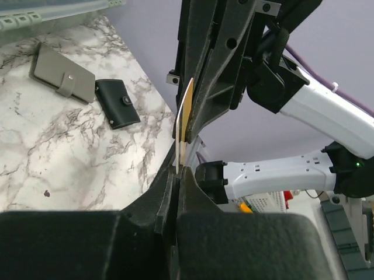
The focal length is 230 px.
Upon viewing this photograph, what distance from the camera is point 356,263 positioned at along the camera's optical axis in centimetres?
199.5

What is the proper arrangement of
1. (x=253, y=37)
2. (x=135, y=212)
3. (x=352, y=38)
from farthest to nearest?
(x=352, y=38), (x=253, y=37), (x=135, y=212)

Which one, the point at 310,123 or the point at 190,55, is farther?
the point at 310,123

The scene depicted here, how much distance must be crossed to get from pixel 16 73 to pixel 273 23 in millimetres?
364

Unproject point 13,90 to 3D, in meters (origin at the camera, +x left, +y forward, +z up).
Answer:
(0.253, 0.327, 0.075)

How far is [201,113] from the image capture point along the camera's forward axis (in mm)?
168

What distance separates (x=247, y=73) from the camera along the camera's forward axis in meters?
0.208

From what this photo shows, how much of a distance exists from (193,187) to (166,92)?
0.644m

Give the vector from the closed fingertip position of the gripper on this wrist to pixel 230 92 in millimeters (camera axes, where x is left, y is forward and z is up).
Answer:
(-44, 61, 65)

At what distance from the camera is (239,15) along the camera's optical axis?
16.8cm

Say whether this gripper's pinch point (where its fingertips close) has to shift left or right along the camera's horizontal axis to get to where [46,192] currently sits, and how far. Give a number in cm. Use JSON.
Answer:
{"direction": "left", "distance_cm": 18.8}

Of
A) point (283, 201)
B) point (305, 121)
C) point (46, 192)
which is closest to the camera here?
point (46, 192)

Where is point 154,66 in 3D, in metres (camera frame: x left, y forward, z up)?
(0.106, 0.691, 0.230)

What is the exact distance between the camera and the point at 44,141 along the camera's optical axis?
337 mm

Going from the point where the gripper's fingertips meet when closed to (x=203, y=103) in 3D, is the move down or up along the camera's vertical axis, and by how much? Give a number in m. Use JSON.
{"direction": "up", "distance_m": 0.048}

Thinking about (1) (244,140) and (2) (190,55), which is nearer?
(2) (190,55)

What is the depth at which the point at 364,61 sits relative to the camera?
0.561m

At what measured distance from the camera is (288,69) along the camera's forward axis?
11.16 inches

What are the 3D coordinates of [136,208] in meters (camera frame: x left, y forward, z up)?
(0.018, 0.079, -0.023)

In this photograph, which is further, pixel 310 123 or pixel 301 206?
pixel 301 206

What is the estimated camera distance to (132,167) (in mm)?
474

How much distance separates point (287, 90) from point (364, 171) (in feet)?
0.639

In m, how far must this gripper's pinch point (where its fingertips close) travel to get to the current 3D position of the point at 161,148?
0.445

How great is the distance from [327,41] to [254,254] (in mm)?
674

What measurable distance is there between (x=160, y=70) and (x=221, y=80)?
1.730ft

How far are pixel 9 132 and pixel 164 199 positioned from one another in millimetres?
314

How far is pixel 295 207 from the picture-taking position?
2.622 m
